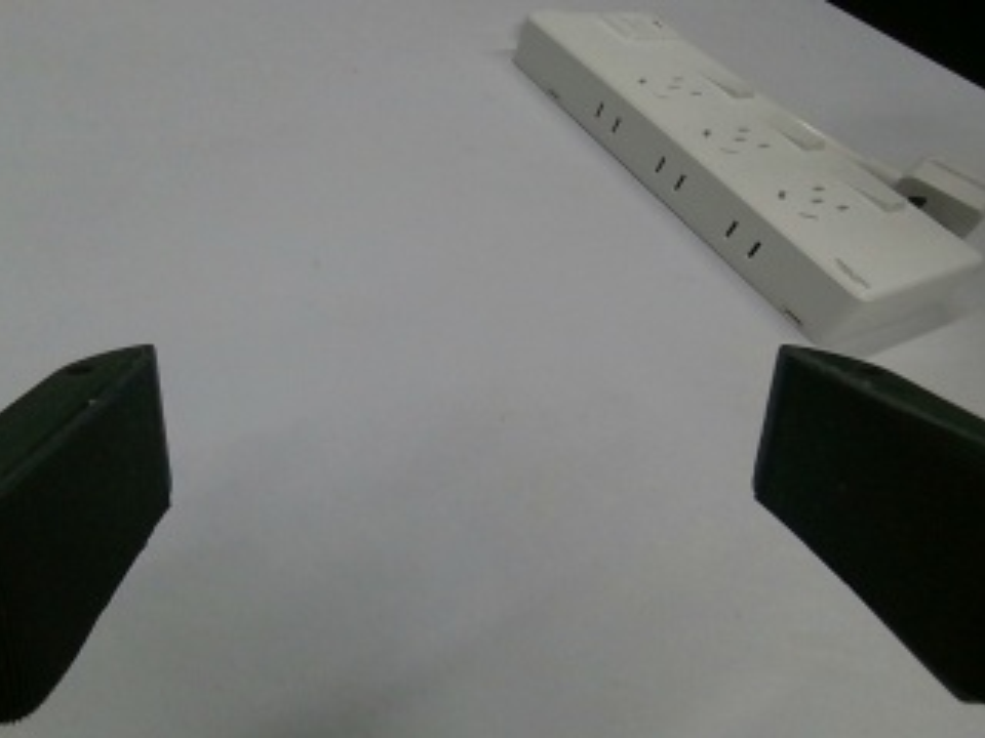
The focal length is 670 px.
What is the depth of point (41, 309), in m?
0.182
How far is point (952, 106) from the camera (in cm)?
45.8
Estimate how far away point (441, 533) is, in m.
0.164
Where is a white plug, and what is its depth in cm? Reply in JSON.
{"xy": [792, 204], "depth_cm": 26.1}
